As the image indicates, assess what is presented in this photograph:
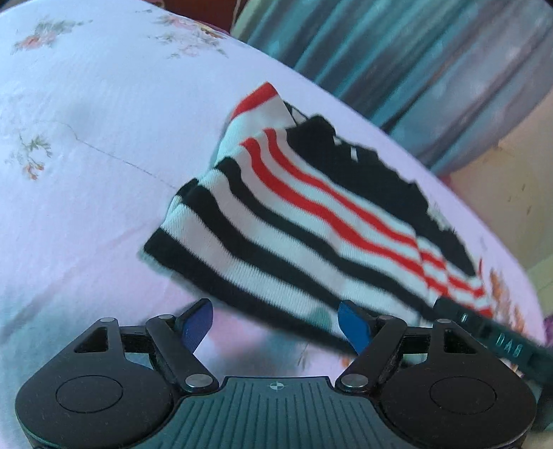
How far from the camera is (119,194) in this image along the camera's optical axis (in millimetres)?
149

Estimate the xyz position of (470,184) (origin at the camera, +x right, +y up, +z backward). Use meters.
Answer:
(1.339, 0.298, -1.470)

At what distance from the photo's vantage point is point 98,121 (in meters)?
0.168

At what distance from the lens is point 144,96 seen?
0.208m

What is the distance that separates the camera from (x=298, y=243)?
18.0 cm

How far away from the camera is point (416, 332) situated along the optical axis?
8.3 cm

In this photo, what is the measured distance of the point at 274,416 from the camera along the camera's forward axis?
4.7cm

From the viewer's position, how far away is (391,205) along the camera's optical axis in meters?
0.312

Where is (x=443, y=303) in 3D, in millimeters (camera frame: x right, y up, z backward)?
(143, -66, -187)

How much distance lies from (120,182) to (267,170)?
4.33 inches

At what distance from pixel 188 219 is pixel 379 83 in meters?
1.476

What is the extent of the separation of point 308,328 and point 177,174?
5.39 inches

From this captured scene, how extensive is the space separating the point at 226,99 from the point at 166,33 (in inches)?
7.65

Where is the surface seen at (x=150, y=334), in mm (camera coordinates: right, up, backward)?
(-46, -39, -82)

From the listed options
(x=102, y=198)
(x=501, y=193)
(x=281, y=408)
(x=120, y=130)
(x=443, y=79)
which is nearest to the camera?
(x=281, y=408)

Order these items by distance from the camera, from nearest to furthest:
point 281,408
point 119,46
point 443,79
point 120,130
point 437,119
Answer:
1. point 281,408
2. point 120,130
3. point 119,46
4. point 443,79
5. point 437,119

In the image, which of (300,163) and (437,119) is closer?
(300,163)

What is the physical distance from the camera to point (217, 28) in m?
1.005

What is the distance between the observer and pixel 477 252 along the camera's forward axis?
1.458 feet

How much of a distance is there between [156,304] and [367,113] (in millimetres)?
1542

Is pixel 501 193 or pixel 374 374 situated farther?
pixel 501 193

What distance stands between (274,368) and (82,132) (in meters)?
0.217

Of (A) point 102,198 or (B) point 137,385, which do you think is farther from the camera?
(A) point 102,198
